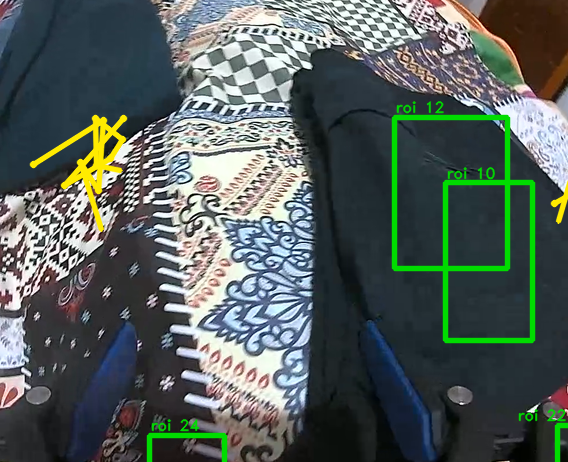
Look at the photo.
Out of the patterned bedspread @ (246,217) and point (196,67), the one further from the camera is point (196,67).
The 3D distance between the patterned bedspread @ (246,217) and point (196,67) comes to 17.9 cm.
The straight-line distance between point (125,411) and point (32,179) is 22.8 cm.
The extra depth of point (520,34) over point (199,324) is 140.4 cm.
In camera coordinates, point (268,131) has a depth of 23.1 cm.
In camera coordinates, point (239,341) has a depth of 12.9 cm.
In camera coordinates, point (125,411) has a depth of 12.1 cm.
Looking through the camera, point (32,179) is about 24.5 cm away.
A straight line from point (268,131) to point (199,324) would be 14.4 cm long.
